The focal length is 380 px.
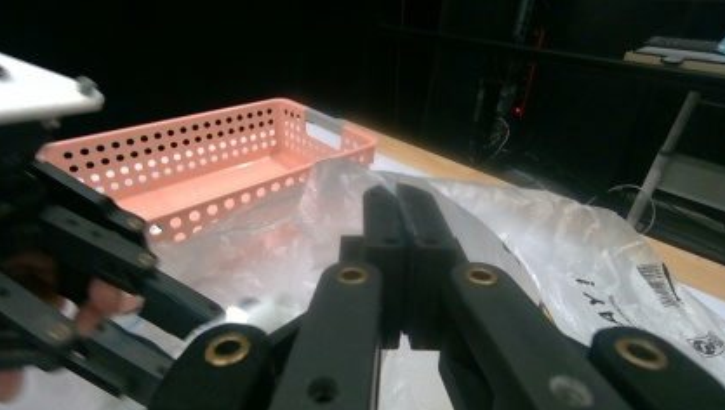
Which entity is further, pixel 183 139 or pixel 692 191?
pixel 692 191

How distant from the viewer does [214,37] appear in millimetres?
1005

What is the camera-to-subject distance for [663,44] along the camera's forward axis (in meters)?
1.088

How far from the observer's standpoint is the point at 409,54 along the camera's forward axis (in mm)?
1512

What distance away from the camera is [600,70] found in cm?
88.9

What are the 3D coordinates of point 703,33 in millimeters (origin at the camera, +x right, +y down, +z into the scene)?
(1235, -621, 1356)

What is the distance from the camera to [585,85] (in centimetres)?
159.9

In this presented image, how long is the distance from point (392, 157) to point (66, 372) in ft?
1.485

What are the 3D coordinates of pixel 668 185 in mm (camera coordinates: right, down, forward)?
(1111, -72, 1354)

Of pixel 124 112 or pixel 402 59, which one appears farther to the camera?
pixel 402 59

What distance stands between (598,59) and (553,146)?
38.37 inches

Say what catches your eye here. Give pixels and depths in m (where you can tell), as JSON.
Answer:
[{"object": "basket", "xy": [212, 160], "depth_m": 0.504}, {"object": "bag", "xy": [553, 249]}]

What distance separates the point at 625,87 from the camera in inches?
57.21

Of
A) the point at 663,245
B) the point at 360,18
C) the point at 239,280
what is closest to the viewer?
the point at 239,280

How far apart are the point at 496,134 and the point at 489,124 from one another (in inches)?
2.67

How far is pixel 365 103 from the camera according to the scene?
146.5 centimetres

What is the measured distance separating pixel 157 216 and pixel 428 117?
60.44 inches

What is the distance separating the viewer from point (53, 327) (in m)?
0.129
